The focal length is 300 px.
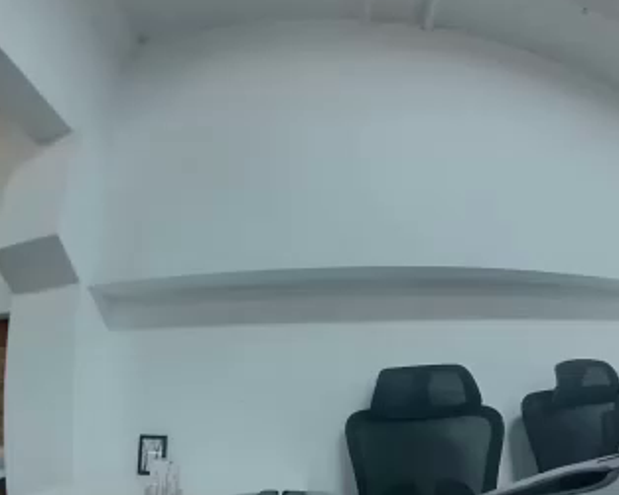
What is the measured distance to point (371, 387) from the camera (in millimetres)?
975

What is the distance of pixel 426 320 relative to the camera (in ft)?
3.604

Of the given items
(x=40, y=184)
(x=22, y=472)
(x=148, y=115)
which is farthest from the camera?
(x=148, y=115)

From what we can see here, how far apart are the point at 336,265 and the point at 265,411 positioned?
1.869ft

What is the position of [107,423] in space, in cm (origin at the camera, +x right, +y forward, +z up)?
(-79.6, 86.0, -63.8)

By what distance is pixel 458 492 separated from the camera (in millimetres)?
674

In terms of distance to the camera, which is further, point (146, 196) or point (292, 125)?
point (292, 125)

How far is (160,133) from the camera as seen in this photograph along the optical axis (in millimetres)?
1282

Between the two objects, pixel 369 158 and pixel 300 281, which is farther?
pixel 369 158

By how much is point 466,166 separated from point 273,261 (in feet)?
2.911

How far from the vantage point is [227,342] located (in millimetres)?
1035

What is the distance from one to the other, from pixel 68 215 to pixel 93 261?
0.649 ft

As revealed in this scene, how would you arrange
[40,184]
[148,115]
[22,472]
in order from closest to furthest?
[22,472], [40,184], [148,115]

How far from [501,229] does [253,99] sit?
1.161 metres

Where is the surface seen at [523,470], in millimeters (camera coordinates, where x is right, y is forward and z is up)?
(886, 826, -791)

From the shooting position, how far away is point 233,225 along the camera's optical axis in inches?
41.85

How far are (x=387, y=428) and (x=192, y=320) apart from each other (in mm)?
818

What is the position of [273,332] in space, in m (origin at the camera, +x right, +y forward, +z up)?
(-0.133, 1.058, -0.307)

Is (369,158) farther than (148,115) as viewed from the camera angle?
No

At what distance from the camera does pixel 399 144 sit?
49.16 inches

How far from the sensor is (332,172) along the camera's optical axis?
1.170 metres

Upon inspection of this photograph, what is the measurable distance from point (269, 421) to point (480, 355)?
854 millimetres

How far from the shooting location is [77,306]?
0.894m
